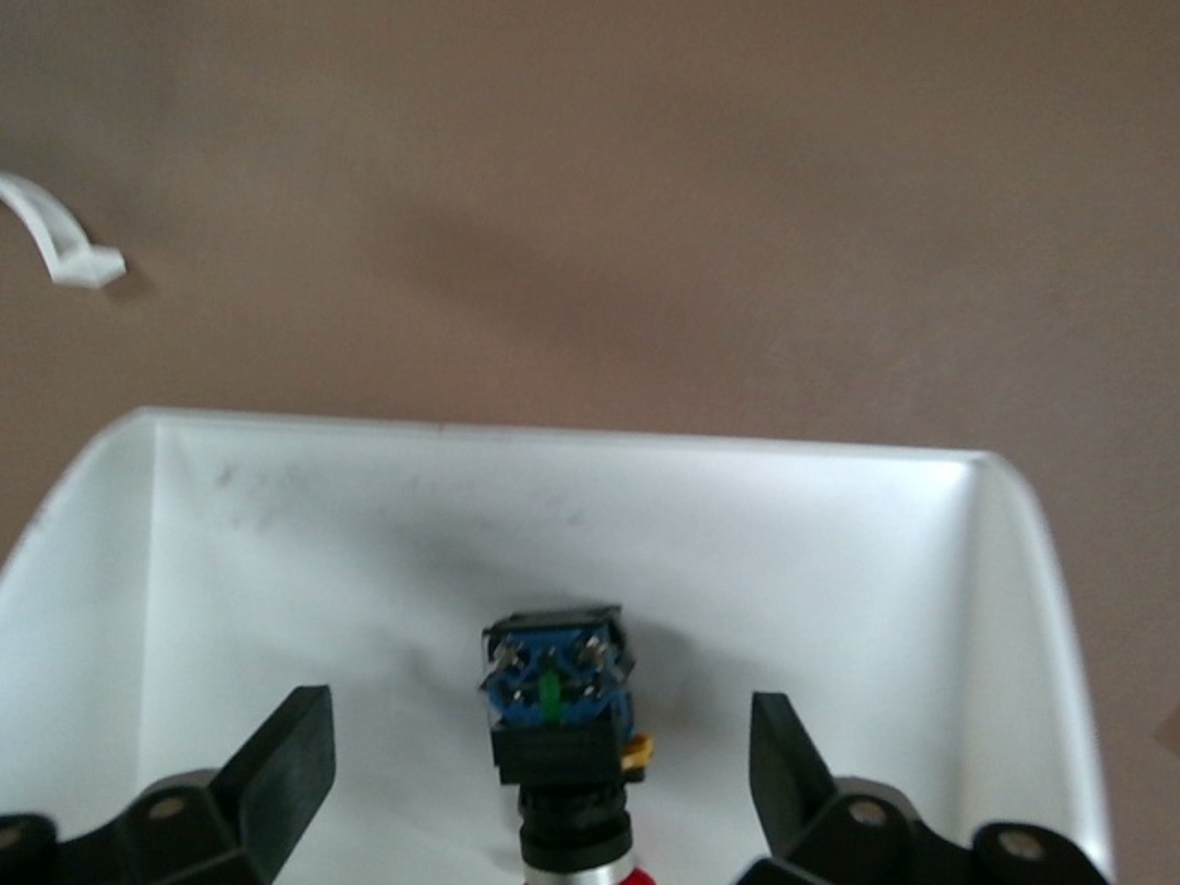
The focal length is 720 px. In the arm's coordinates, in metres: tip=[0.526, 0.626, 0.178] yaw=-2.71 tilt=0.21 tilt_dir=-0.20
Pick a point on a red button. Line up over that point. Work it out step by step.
Red button: at (552, 699)
Where the gripper would land: (583, 649)
Offset right in the image ≈ -0.008 m
Offset up in the image ≈ -0.013 m
Image right, in the arm's axes = (cos(yaw), sin(yaw)) = (cos(-2.71), sin(-2.71)) = (-0.908, -0.418)
Image up, in the arm's axes = (-sin(yaw), cos(yaw)) = (0.418, -0.908)
Move = offset right * image right + offset up * image up = -0.008 * (-0.908, -0.418) + (-0.013) * (0.418, -0.908) = (0.002, 0.015) m
Target = tip + move = (0.526, 0.626) + (0.002, 0.015) = (0.528, 0.641) m
Length of the move = sqrt(0.002^2 + 0.015^2) = 0.015 m
Already lined up (within 0.02 m)? 0.015 < 0.02, so yes
